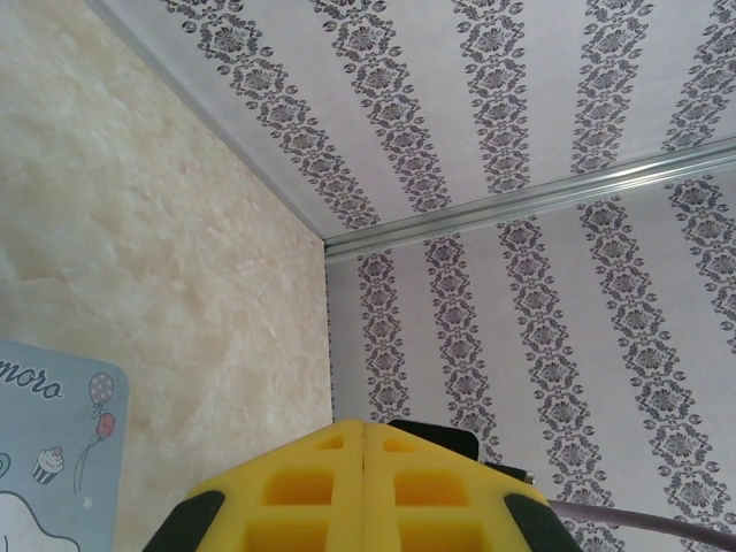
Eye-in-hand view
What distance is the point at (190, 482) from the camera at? Close to 39.1 centimeters.
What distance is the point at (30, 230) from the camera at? Close to 30.0 centimeters.
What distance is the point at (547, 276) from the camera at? Close to 75.0 centimeters.
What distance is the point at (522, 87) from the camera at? Close to 58.1 centimeters.
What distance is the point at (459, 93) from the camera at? Close to 58.3 centimeters.
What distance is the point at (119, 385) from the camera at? Close to 25.2 centimeters.
